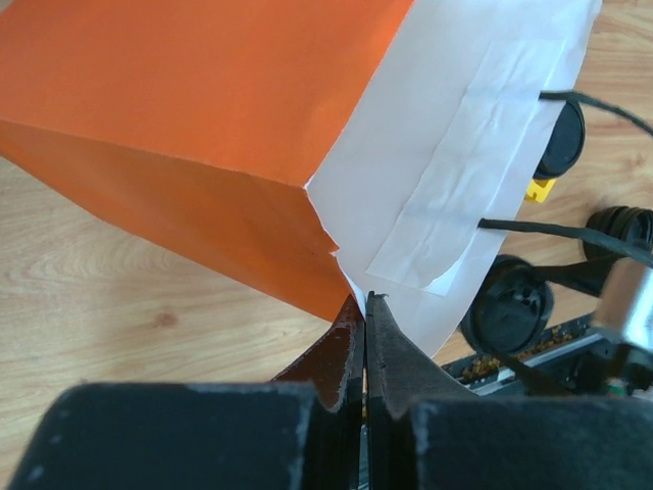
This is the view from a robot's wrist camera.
Is pixel (305, 321) further back in the scene than pixel (127, 260)? Write 1 for yes and 0 for no.
=> 1
Is pixel (463, 375) further back in the scene than pixel (572, 132)? Write 1 for yes and 0 for no.
=> 1
Is pixel (348, 339) further back in the scene than pixel (619, 96)? Write 1 for yes and 0 for no.
=> 0
